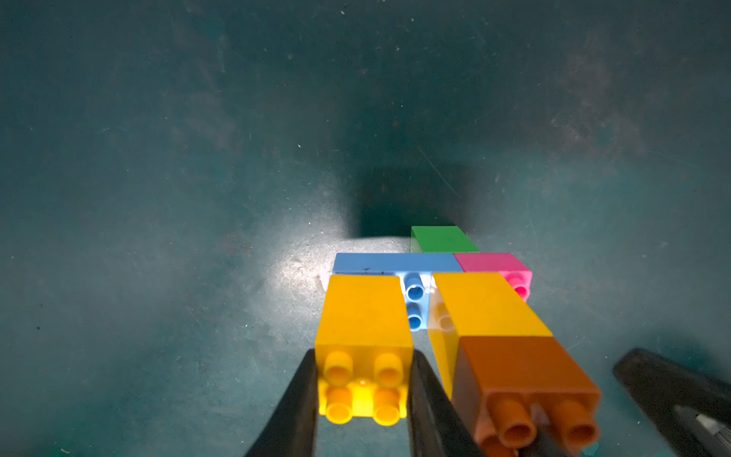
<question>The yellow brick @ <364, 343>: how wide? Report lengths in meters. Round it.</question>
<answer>Probably around 0.03 m.</answer>
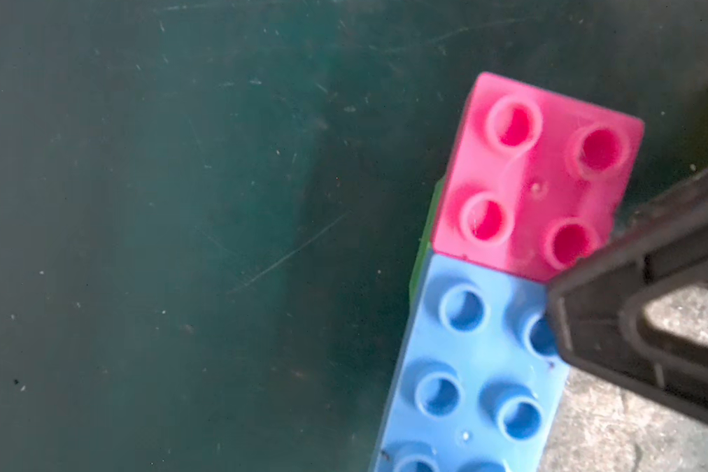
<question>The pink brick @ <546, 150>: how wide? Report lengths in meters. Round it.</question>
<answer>Probably around 0.03 m.</answer>
